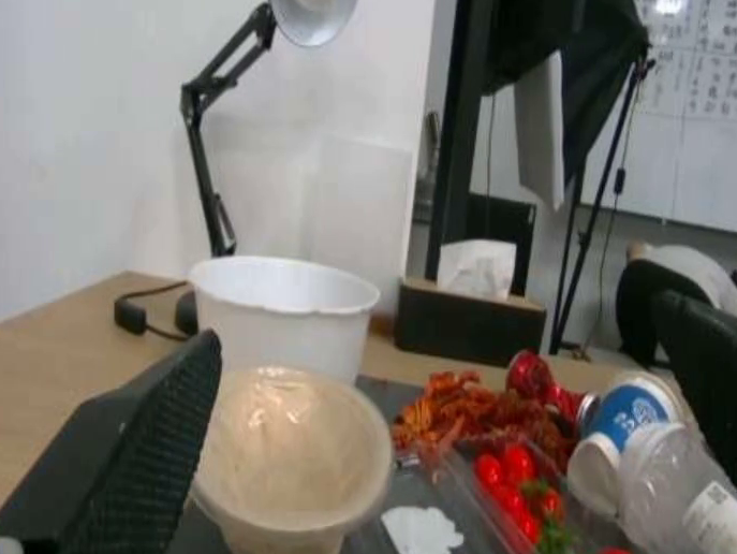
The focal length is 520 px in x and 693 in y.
Can you see whether the white bowl located at (282, 314) or the tan bowl located at (293, 471) is farther from the camera?
Options: the tan bowl | the white bowl
the white bowl
Estimate how far from the lens pixel (723, 147) is.
Options: 2.452 metres | 1.580 metres | 1.018 metres | 0.656 metres
2.452 metres
Find the distance between the tan bowl located at (293, 471) and pixel (554, 428).
Options: 0.143 metres | 0.287 metres | 0.575 metres
0.287 metres
